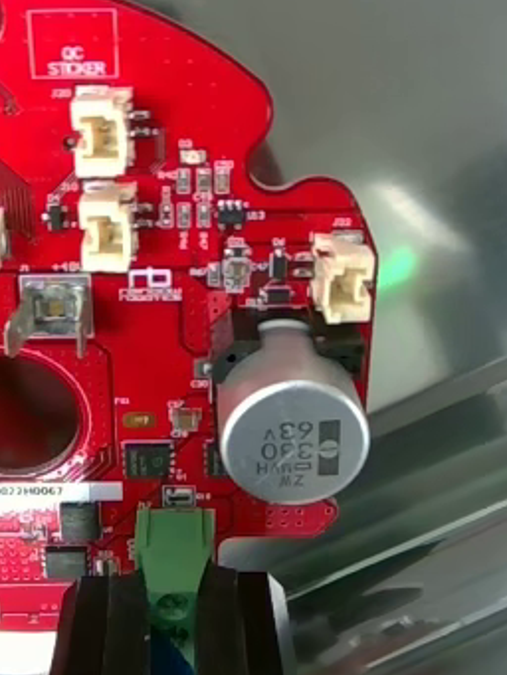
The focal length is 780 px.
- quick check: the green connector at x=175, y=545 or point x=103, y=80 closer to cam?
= point x=103, y=80
